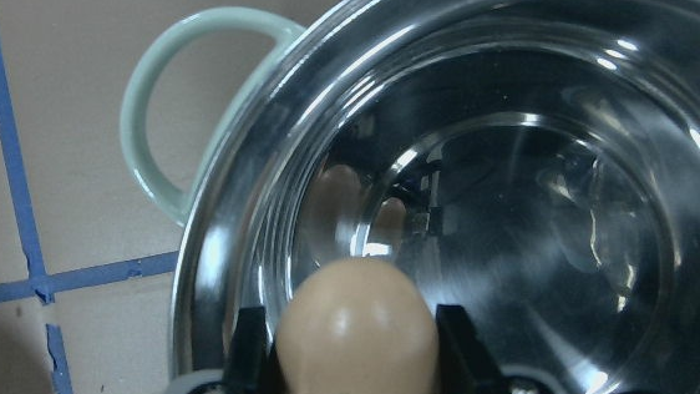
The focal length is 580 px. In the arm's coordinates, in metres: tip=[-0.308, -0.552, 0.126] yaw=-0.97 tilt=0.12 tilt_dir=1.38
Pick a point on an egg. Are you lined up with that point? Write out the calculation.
Egg: pixel (358, 344)
Spot straight below the gripper: (349, 342)
Gap right in the picture ≈ 0.003 m
Gap up in the picture ≈ 0.009 m
Picture right, in the arm's axes = (cos(yaw), sin(yaw)) = (cos(-0.97), sin(-0.97)) = (0.565, -0.825)
Picture up, in the arm's axes = (-sin(yaw), cos(yaw)) = (0.825, 0.565)
Move = gap right * picture right + gap up * picture up = 0.003 * (0.565, -0.825) + 0.009 * (0.825, 0.565) = (0.009, 0.003) m
Goal = tip + move = (-0.308, -0.552) + (0.009, 0.003) = (-0.299, -0.549) m
Distance to move = sqrt(0.009^2 + 0.003^2) = 0.009 m
Lined up (within 0.02 m)? 0.009 < 0.02, so yes
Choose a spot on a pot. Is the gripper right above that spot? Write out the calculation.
Pot: pixel (482, 126)
Spot straight below the gripper: (349, 342)
Gap right in the picture ≈ 0.055 m
Gap up in the picture ≈ 0.059 m
Picture right, in the arm's axes = (cos(yaw), sin(yaw)) = (cos(-0.97), sin(-0.97)) = (0.565, -0.825)
Picture up, in the arm's axes = (-sin(yaw), cos(yaw)) = (0.825, 0.565)
Move = gap right * picture right + gap up * picture up = 0.055 * (0.565, -0.825) + 0.059 * (0.825, 0.565) = (0.080, -0.012) m
Goal = tip + move = (-0.308, -0.552) + (0.080, -0.012) = (-0.228, -0.564) m
Distance to move = sqrt(0.080^2 + (-0.012)^2) = 0.081 m
Lined up (within 0.02 m)? 0.081 >= 0.02, so no
